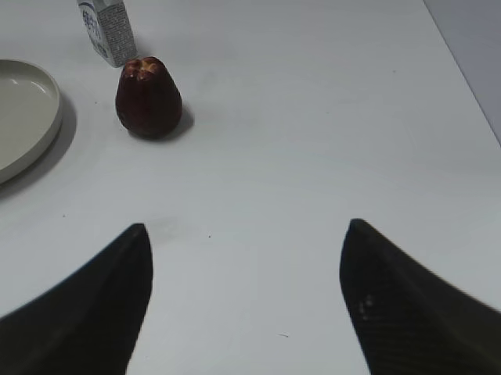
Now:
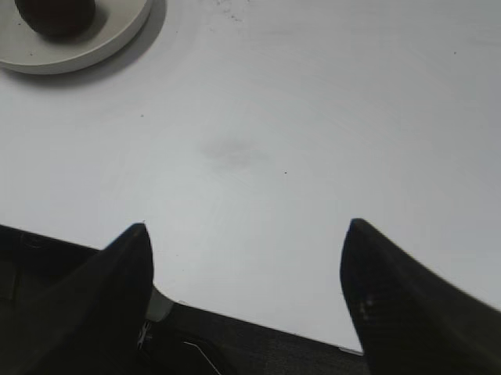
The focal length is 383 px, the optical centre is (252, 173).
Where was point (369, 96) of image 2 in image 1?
[269, 163]
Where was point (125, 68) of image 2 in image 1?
[43, 179]
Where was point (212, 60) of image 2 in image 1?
[127, 158]
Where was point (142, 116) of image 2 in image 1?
[64, 219]
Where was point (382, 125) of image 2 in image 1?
[284, 183]
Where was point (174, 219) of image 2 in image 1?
hidden
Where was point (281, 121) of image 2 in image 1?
[198, 197]
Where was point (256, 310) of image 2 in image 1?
out of view
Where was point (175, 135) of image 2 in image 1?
[100, 229]
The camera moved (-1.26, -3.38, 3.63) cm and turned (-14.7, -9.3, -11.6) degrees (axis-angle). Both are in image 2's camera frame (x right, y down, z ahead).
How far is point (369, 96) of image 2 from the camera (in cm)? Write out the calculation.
Same point in image 1: (269, 163)
Lens distortion: small
With the camera's turn undone = (269, 163) rotated by (14.7, 9.3, 11.6) degrees = (346, 71)
Disparity in y = 71 - 96 = -25 px
Pixels from centre = 71 - 173 = -102 px
Depth = (focal length * move down - pixels from centre * move ahead) / disparity = (383 * (-3.38) - (-102) * 3.63) / (-25) = (-1294.54 - (-370.26)) / (-25) = -924.28 / (-25) = 37.0 cm
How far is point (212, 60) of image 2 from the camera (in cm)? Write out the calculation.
Same point in image 1: (127, 158)
Lens distortion: small
With the camera's turn undone = (127, 158) rotated by (14.7, 9.3, 11.6) degrees = (204, 40)
Disparity in y = 40 - 60 = -20 px
Pixels from centre = 40 - 173 = -133 px
Depth = (focal length * move down - pixels from centre * move ahead) / disparity = (383 * (-3.38) - (-133) * 3.63) / (-20) = (-1294.54 - (-482.79)) / (-20) = -811.75 / (-20) = 40.6 cm
